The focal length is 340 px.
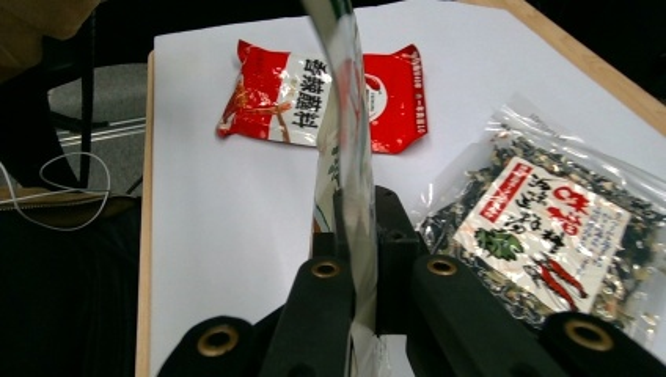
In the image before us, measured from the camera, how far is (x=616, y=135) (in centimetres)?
35.1

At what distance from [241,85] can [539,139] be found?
30.6 centimetres

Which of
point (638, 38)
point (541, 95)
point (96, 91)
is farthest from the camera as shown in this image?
point (96, 91)

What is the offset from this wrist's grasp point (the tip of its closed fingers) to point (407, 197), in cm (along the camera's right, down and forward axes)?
(5.8, 0.1, 19.2)

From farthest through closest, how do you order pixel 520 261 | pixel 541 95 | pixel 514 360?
pixel 541 95, pixel 520 261, pixel 514 360

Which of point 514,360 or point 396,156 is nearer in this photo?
point 514,360

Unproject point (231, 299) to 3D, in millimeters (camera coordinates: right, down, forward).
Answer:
(-74, 82, 251)

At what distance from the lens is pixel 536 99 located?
384mm

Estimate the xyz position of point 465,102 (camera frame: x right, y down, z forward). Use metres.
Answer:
(0.149, -0.095, 0.380)

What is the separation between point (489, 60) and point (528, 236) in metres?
0.26

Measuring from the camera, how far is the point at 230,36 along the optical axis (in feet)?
1.50

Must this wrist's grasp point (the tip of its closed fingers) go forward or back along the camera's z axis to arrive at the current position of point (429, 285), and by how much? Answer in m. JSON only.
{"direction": "back", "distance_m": 0.047}

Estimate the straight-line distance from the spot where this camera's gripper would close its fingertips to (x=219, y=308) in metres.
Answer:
0.18

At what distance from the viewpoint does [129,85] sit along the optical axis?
4.664 ft

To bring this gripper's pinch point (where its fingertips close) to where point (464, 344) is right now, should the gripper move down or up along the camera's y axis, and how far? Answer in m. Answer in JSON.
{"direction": "down", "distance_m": 0.017}

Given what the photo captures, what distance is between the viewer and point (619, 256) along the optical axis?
0.835 ft

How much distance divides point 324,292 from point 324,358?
0.02 meters

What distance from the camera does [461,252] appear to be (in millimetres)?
254

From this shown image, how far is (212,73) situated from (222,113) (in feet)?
0.25

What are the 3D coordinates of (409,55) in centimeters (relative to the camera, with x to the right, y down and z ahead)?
(9.1, -15.7, 40.3)

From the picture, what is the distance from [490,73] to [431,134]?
0.460 ft

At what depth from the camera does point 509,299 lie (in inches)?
9.26

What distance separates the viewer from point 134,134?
124.6 centimetres

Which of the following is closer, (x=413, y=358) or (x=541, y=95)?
(x=413, y=358)

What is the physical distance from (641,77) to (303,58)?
148.5 centimetres

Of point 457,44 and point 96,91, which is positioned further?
point 96,91

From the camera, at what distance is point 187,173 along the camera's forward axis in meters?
0.32
